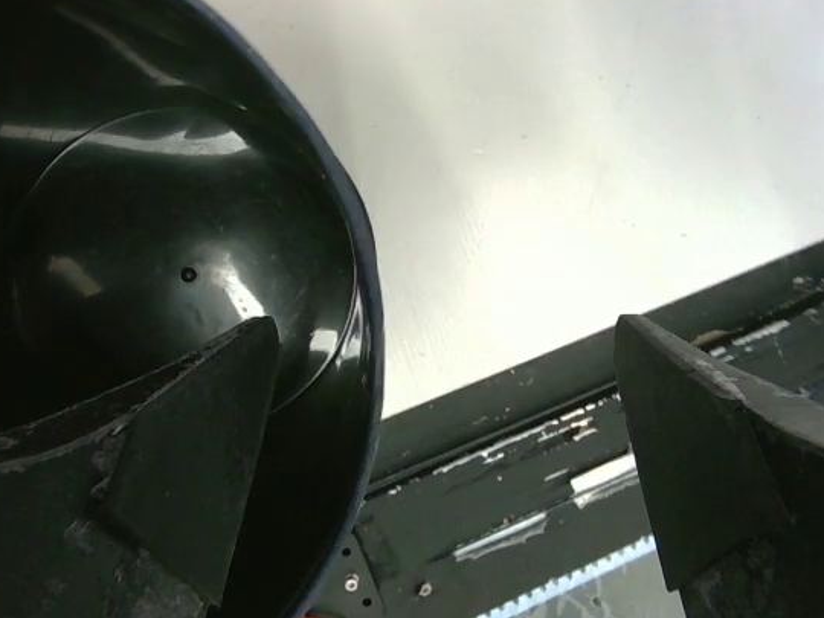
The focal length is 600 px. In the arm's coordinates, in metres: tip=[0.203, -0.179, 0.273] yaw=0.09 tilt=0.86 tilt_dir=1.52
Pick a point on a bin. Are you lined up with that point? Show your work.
Bin: pixel (153, 223)
Spot straight below the gripper: (384, 271)
Error right in the image ≈ -0.147 m
Error up in the image ≈ 0.032 m
Image right, in the arm's axes = (cos(yaw), sin(yaw)) = (cos(0.09), sin(0.09)) = (0.996, 0.090)
Image up, in the arm's axes = (-sin(yaw), cos(yaw)) = (-0.090, 0.996)
Move = error right * image right + error up * image up = -0.147 * (0.996, 0.090) + 0.032 * (-0.090, 0.996) = (-0.149, 0.019) m
Target = tip + move = (0.203, -0.179) + (-0.149, 0.019) = (0.054, -0.160) m
Distance to move = sqrt((-0.149)^2 + 0.019^2) = 0.150 m
Lined up (within 0.02 m)? 0.150 >= 0.02, so no
